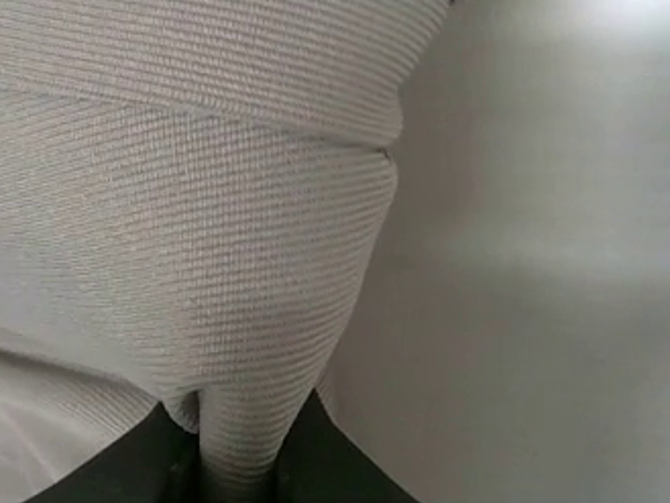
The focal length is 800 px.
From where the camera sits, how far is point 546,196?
0.151 meters

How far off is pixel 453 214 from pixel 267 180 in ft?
0.201

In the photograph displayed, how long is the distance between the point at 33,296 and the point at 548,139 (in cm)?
9.4

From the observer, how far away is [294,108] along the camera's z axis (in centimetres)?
10.7

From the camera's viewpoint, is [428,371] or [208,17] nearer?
[208,17]

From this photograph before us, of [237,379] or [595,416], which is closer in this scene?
[237,379]

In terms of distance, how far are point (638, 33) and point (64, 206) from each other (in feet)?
0.315

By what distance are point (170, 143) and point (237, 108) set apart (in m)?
0.011

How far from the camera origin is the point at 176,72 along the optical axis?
0.108 metres

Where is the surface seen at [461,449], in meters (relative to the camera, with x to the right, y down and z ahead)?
(0.028, 0.044, 0.179)

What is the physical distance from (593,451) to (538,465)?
0.50 inches

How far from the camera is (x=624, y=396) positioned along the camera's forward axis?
158mm

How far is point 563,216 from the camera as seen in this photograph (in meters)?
0.151

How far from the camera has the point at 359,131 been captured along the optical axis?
0.361ft

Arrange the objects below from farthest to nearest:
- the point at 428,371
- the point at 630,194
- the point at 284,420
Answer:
1. the point at 428,371
2. the point at 630,194
3. the point at 284,420

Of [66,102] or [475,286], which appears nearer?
[66,102]

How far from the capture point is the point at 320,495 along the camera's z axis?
82 millimetres

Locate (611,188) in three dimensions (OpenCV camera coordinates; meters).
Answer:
(0.049, -0.011, 0.145)

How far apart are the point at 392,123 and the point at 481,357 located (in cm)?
7.1

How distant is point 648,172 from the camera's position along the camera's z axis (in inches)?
5.57

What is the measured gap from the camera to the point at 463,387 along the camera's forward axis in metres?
0.173

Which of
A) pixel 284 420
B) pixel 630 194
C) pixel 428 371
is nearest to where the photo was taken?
pixel 284 420

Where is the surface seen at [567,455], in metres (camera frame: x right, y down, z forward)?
(0.048, 0.043, 0.168)
